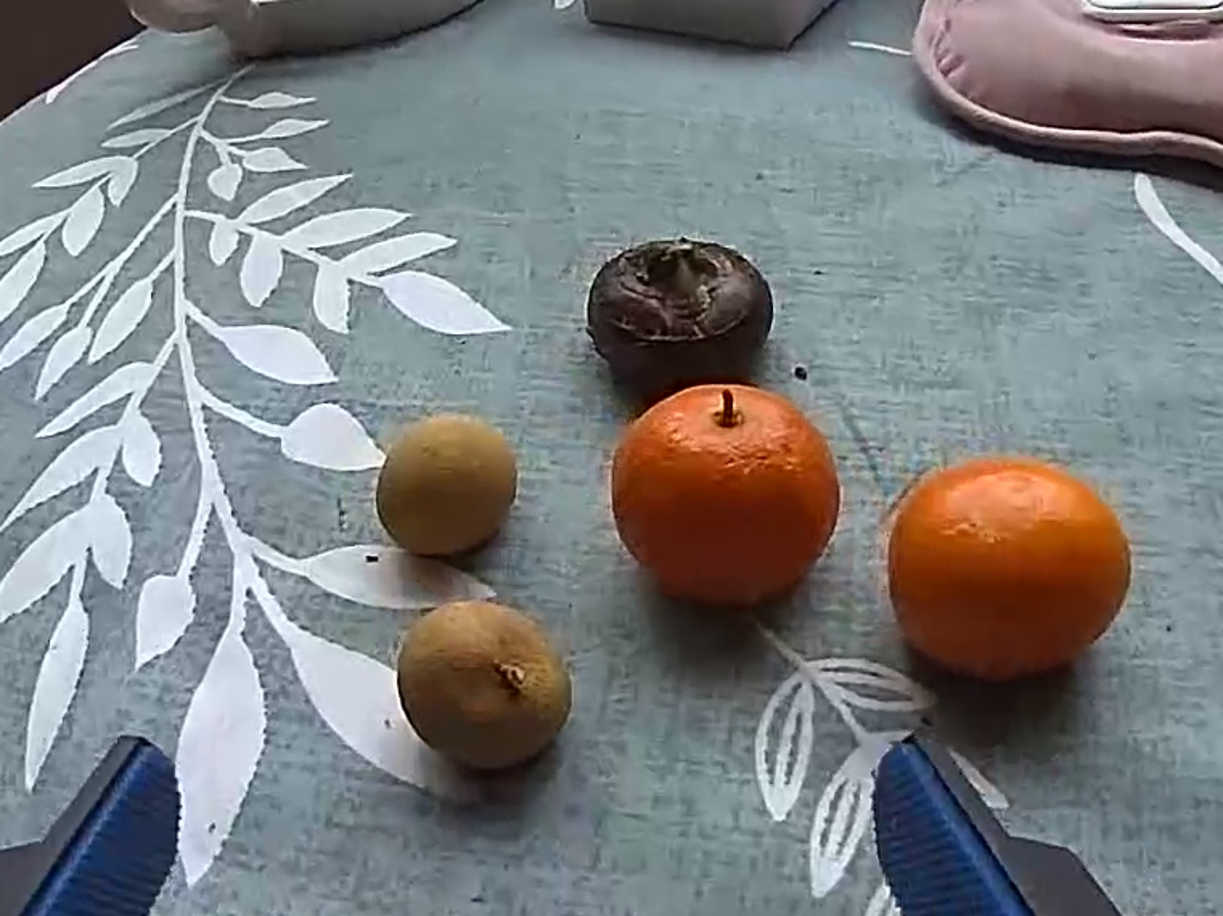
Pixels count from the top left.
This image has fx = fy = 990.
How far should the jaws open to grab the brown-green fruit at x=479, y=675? 26 mm
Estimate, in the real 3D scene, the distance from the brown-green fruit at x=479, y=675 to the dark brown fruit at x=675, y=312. 94 mm
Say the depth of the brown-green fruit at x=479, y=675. 150 mm
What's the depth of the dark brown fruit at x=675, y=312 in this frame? 205 mm
